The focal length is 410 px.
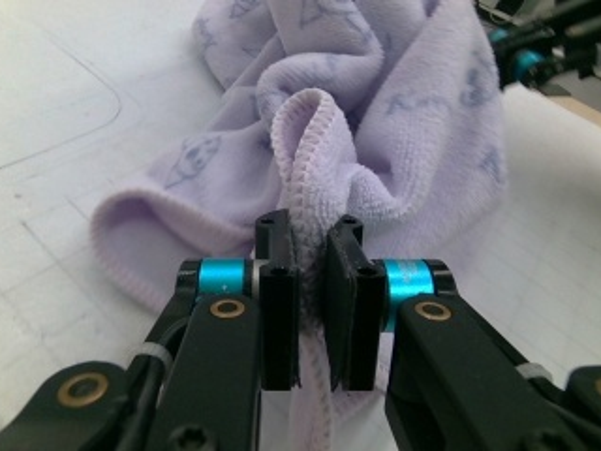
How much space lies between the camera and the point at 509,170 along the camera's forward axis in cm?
28.5

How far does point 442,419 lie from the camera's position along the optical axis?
57 mm

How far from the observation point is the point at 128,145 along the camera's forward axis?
0.19 meters

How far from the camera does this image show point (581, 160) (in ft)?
1.07

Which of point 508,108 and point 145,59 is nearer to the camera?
point 145,59

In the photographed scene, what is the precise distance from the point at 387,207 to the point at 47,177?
5.55 inches

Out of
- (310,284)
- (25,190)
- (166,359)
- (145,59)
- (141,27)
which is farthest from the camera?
(141,27)

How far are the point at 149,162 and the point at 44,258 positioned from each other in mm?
67

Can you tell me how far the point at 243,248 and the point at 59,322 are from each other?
0.07m

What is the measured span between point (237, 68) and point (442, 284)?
0.20 meters

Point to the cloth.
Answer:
[354,132]

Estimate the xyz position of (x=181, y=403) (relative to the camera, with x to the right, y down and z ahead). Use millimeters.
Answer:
(-15, 22, 49)

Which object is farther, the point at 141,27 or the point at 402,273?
the point at 141,27

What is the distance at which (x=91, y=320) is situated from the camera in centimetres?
13.0

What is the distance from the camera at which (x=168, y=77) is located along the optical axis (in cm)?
24.0

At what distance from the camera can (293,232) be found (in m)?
0.09

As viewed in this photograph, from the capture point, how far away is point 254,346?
60mm

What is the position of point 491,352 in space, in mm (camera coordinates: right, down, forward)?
(28, 19, 62)
